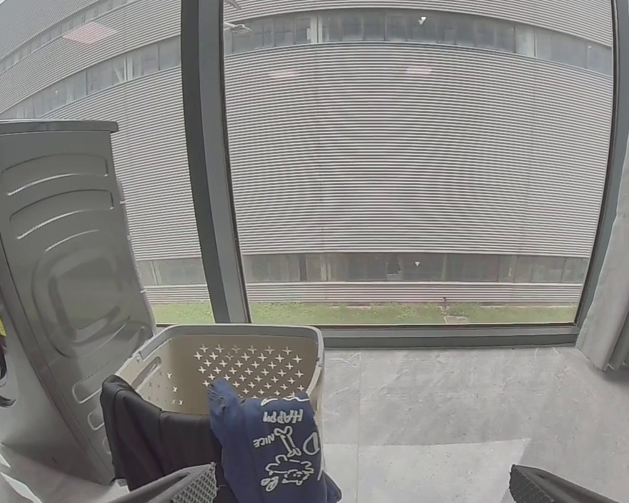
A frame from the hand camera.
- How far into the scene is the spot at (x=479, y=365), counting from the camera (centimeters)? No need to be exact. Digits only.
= 98
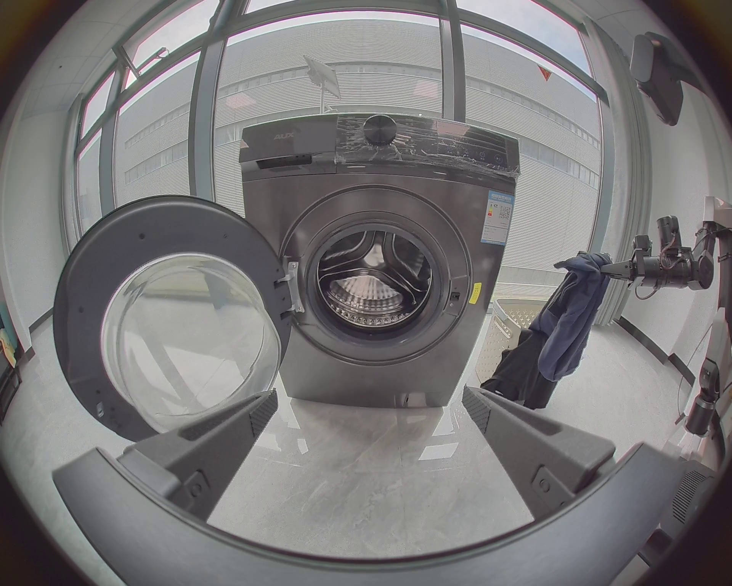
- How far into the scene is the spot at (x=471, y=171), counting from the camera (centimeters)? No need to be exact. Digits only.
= 32
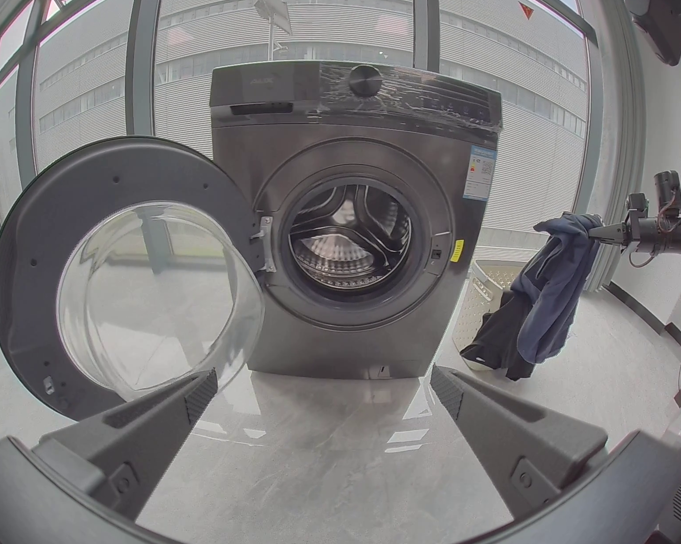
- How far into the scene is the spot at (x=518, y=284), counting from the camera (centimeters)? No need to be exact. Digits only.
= 56
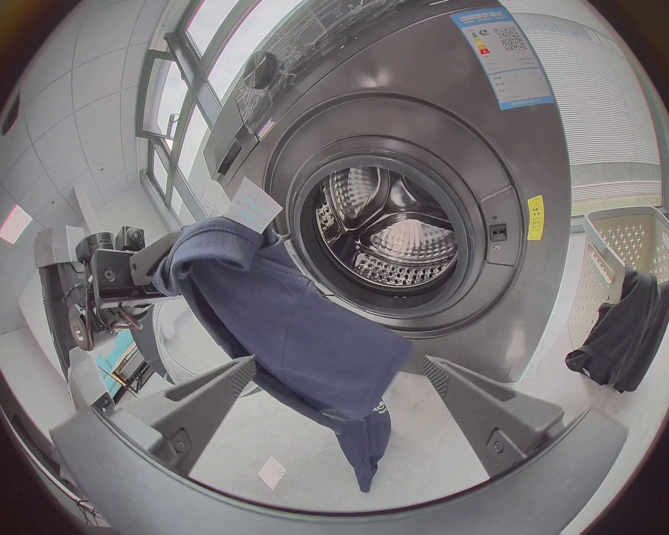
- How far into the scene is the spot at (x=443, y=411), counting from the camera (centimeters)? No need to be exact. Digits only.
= 37
